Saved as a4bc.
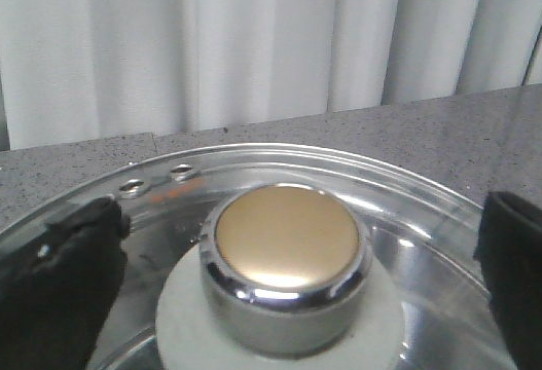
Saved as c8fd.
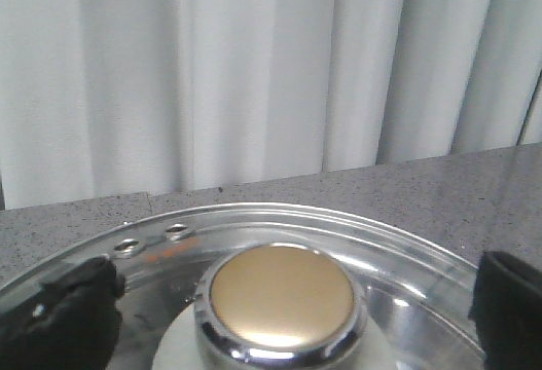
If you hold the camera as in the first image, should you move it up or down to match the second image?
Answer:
Up.
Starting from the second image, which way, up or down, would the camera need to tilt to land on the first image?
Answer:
Down.
